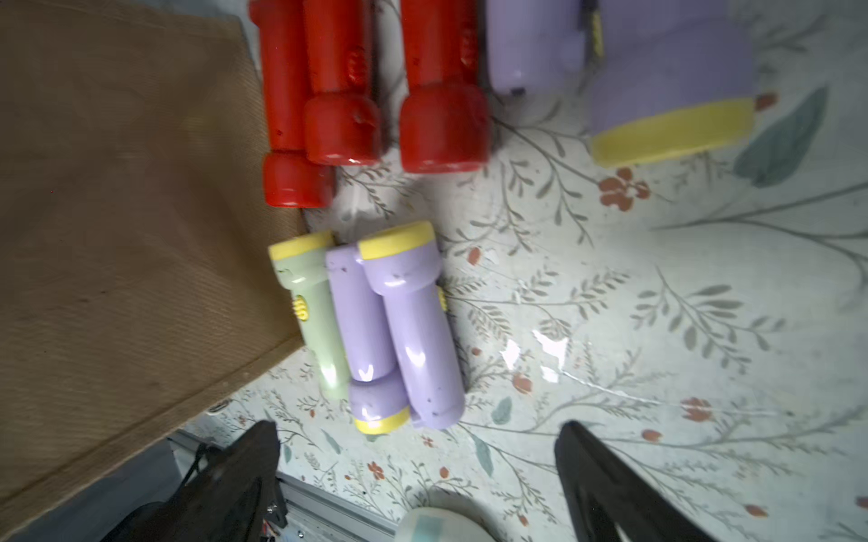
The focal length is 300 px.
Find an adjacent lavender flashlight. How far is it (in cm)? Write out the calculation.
Pixel: (402, 262)
Endpoints: (392, 228), (445, 427)
Span in the image = √((445 − 392)² + (427 − 228)²) = 206 px
Real span ≈ 11.8 cm
Distance from the camera = focal length × real span ÷ span in the image = 300 × 11.8 ÷ 206 = 17.2 cm
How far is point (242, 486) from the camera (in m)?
0.078
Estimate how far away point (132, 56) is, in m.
0.189
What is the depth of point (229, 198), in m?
0.228
